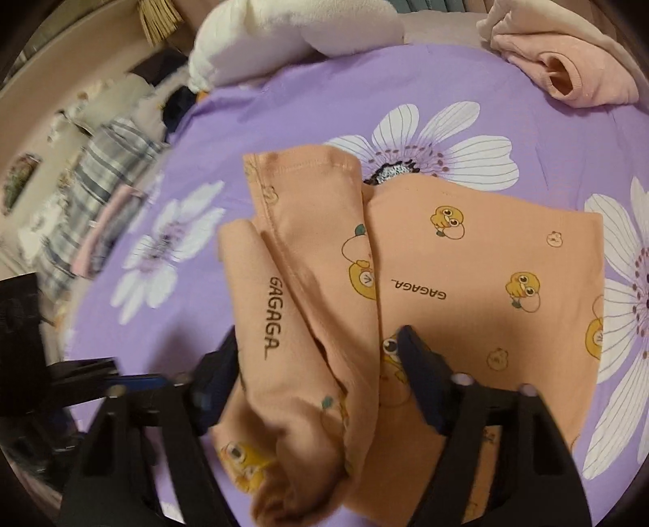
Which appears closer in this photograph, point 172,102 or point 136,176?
point 172,102

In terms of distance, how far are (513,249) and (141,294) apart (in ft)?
1.359

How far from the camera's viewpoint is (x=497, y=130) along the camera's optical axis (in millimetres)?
179

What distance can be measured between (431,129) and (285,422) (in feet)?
0.930

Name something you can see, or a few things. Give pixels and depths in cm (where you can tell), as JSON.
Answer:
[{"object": "sleeve", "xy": [300, 324], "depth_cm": 11.0}, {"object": "white plush pillow", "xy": [283, 36]}]

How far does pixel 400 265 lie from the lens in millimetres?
157

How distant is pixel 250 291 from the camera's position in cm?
10.9

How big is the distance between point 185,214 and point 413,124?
344 millimetres

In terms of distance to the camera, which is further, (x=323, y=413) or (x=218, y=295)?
(x=218, y=295)

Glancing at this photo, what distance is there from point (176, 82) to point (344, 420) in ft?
3.631

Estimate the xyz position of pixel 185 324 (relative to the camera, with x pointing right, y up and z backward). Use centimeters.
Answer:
(-13.9, -6.0, -21.5)

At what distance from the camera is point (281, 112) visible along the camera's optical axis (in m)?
0.352

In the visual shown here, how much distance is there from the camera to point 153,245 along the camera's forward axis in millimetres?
338

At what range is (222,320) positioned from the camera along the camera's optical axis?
203 mm

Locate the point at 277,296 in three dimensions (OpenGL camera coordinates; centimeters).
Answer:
(-2.2, -1.4, -11.1)

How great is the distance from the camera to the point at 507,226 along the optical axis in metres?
0.138

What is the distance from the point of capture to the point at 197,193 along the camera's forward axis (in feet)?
1.173

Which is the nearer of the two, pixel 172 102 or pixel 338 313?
pixel 338 313
